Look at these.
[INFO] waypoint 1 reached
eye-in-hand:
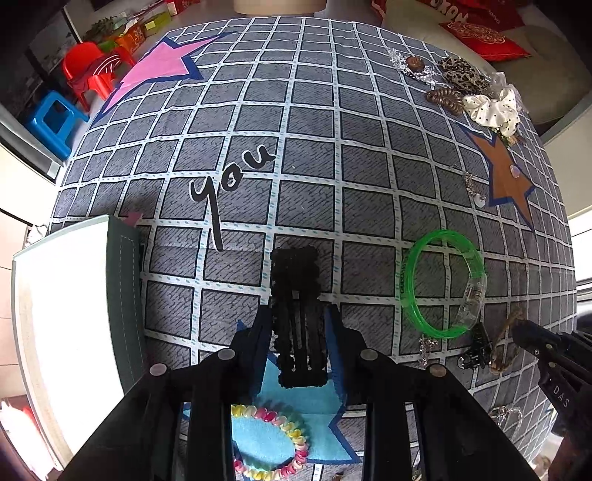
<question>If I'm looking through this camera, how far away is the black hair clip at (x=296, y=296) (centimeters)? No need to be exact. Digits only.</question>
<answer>13</answer>
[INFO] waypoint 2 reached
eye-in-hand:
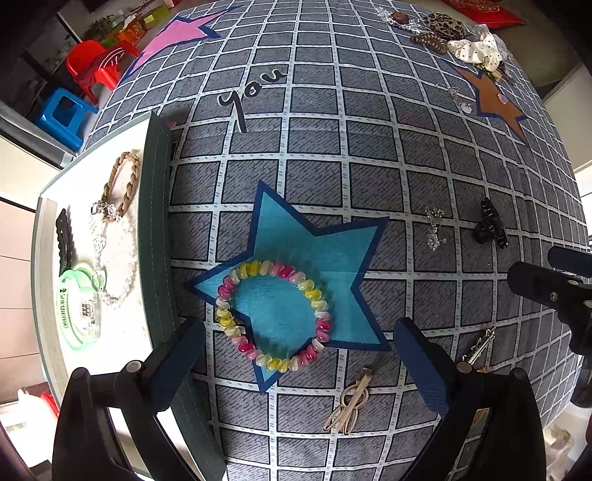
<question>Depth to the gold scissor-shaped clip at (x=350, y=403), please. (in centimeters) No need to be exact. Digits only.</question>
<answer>12</answer>
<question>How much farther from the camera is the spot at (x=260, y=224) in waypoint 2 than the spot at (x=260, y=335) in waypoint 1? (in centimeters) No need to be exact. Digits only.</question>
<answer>6</answer>
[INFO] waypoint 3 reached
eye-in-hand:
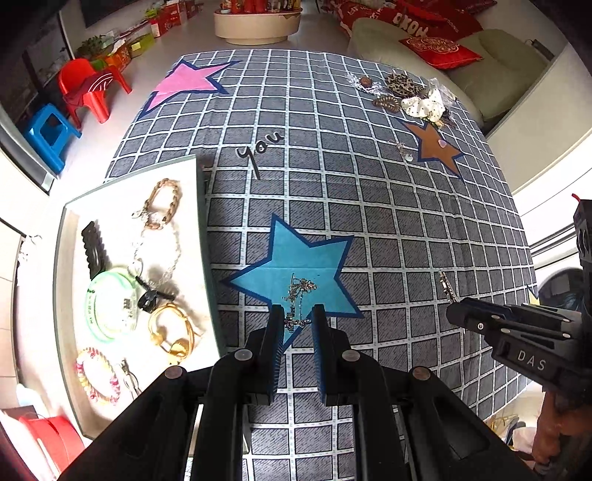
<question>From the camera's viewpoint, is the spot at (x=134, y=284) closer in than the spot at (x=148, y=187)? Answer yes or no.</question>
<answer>yes</answer>
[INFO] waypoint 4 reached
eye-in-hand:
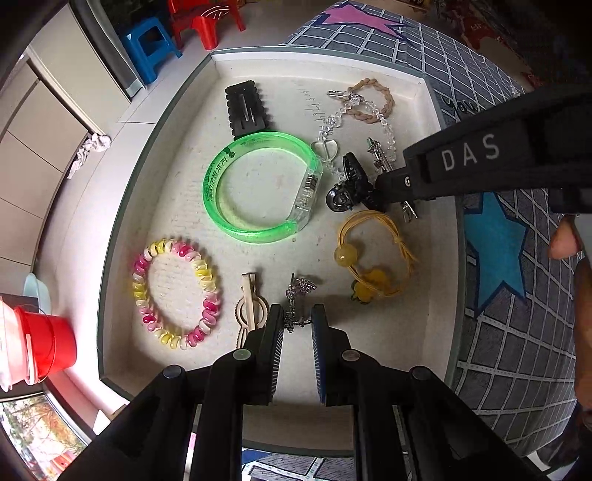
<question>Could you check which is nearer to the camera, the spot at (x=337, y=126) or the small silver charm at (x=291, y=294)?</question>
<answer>small silver charm at (x=291, y=294)</answer>
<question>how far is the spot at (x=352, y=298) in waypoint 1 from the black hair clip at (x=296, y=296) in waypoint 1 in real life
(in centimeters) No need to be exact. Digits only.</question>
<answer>4</answer>
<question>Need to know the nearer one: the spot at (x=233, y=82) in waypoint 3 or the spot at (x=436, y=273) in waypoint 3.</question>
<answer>spot at (x=436, y=273) in waypoint 3</answer>
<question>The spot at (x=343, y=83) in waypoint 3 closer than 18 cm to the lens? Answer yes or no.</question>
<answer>no</answer>
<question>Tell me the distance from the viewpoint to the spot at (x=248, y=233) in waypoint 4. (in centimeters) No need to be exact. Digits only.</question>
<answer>13</answer>
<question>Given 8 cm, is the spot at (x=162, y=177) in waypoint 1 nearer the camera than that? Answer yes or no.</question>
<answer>no</answer>
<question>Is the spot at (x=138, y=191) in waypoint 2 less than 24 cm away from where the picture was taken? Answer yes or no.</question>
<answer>yes</answer>
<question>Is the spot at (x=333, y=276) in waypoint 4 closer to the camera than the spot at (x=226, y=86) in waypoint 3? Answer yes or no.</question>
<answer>yes</answer>
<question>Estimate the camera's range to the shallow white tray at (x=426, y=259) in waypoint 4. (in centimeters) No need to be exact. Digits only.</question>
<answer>14</answer>
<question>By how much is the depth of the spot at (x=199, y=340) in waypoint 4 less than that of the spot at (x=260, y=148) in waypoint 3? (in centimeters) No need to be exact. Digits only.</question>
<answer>14</answer>
